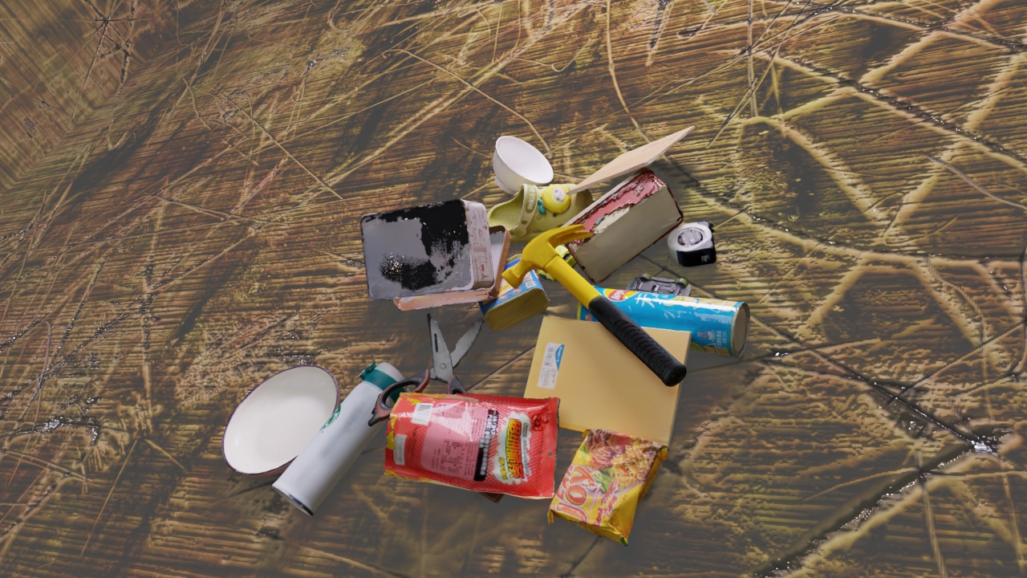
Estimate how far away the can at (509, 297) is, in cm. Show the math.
Edge pixels: (479, 306), (539, 279)
True size ≈ 9.8 cm
Size in pixels = √((539 - 479)² + (306 - 279)²) = 66 px
Focal length ≈ 740 px
Distance from the camera = focal length × true size / size in pixels = 740 × 9.8 / 66 = 109.9 cm
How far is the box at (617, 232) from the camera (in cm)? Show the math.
Edge pixels: (574, 258), (670, 190)
True size ≈ 17.2 cm
Size in pixels = √((670 - 574)² + (258 - 190)²) = 118 px
Distance from the camera = focal length × true size / size in pixels = 740 × 17.2 / 118 = 107.9 cm
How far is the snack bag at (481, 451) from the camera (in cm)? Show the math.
Edge pixels: (386, 440), (556, 448)
True size ≈ 20.7 cm
Size in pixels = √((556 - 386)² + (448 - 440)²) = 170 px
Distance from the camera = focal length × true size / size in pixels = 740 × 20.7 / 170 = 90.1 cm
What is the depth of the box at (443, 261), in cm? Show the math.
Edge pixels: (363, 252), (508, 252)
True size ≈ 21.7 cm
Size in pixels = 508 - 363 = 145 px
Distance from the camera = focal length × true size / size in pixels = 740 × 21.7 / 145 = 110.7 cm
